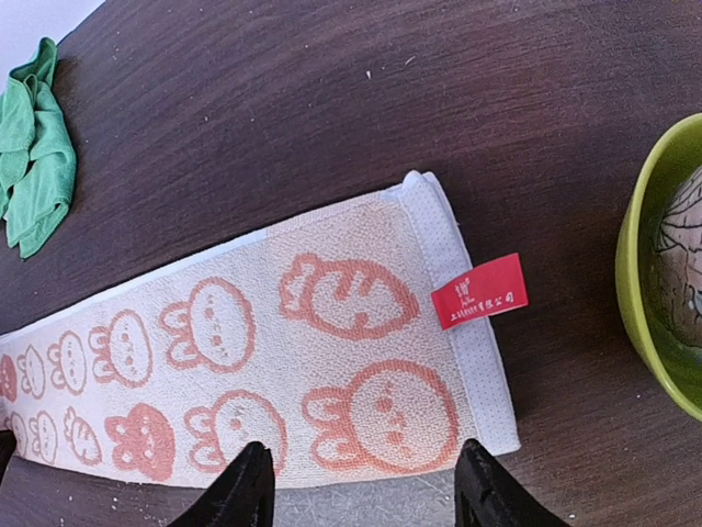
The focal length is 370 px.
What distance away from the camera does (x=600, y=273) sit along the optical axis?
138 mm

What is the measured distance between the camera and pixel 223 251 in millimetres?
190

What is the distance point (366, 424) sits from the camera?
0.509 feet

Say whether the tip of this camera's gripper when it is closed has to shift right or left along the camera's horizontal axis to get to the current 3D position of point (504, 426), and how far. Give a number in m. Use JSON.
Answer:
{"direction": "right", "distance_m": 0.059}

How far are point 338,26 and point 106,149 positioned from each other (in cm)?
20.2

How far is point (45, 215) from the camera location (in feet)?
0.82

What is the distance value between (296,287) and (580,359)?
0.435ft

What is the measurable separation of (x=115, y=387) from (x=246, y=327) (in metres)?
0.12

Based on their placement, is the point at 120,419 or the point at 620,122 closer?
the point at 620,122

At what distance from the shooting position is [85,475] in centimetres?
21.1

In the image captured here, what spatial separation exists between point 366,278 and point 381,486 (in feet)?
0.33

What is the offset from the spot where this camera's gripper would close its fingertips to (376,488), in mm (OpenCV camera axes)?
(8, 52, 60)

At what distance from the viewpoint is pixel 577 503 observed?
124mm

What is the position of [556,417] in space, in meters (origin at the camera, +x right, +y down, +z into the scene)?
(0.086, 0.067, 0.135)

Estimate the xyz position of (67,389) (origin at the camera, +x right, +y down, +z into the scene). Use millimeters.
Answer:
(-228, 101, 220)

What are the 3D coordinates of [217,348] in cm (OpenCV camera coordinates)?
(-7.3, 4.6, 18.3)

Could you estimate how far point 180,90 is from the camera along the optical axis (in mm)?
225

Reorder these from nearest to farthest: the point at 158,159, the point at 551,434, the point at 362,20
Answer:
1. the point at 551,434
2. the point at 362,20
3. the point at 158,159

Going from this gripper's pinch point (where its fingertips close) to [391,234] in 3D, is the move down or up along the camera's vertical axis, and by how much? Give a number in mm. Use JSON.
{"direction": "up", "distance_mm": 66}

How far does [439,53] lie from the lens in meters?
0.17

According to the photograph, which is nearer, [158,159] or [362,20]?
[362,20]

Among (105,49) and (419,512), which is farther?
(105,49)

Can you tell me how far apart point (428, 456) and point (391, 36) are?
215 millimetres

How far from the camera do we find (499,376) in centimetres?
13.8

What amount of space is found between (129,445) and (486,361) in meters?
0.22

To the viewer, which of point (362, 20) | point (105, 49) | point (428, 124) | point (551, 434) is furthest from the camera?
point (105, 49)

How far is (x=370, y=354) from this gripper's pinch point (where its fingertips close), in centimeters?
7.0
